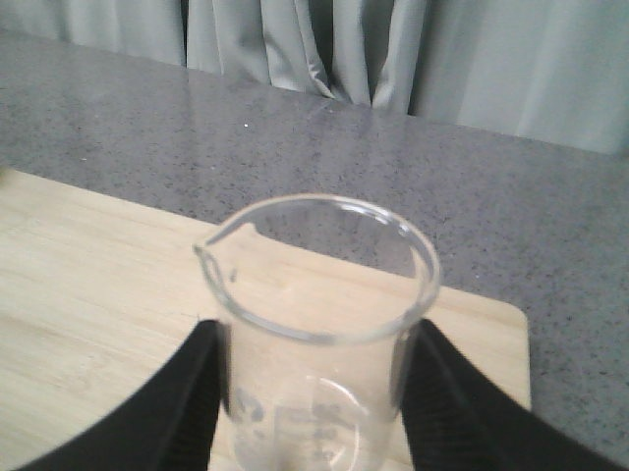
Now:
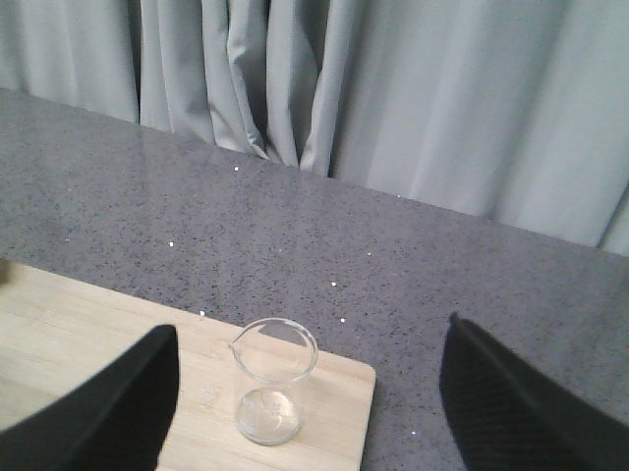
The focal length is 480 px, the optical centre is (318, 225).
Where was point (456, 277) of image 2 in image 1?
[605, 214]
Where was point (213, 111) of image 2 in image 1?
[269, 43]
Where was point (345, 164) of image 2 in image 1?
[429, 99]
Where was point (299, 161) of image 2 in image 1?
[371, 98]
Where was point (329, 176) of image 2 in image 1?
[410, 114]
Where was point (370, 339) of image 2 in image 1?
[496, 279]
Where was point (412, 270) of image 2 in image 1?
[539, 204]
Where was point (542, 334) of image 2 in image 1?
out of view
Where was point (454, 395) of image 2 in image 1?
on the gripper
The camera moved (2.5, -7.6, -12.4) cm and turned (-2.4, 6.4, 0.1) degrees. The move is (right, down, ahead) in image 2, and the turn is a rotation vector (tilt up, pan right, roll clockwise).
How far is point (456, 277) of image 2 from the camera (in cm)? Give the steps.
Same point in image 1: (605, 214)
Lens distortion: small
Without the rotation = (605, 214) rotated by (2.4, -6.4, -0.1) degrees = (537, 195)
Parallax in y = 195 - 277 = -82 px
Pixels from centre = 195 - 225 = -30 px
Depth = (focal length * move down - pixels from centre * move ahead) / parallax = (480 * (-7.6) - (-30) * (-12.4)) / (-82) = (-3648 - 372) / (-82) = -4020 / (-82) = 49.0 cm
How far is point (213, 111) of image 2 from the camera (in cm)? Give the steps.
Same point in image 1: (269, 43)
Lens distortion: small
Without the rotation = (269, 43) rotated by (2.4, -6.4, -0.1) degrees = (212, 16)
Parallax in y = 16 - 111 = -95 px
Pixels from centre = 16 - 225 = -209 px
Depth = (focal length * move down - pixels from centre * move ahead) / parallax = (480 * (-7.6) - (-209) * (-12.4)) / (-95) = (-3648 - 2591.6) / (-95) = -6239.6 / (-95) = 65.7 cm
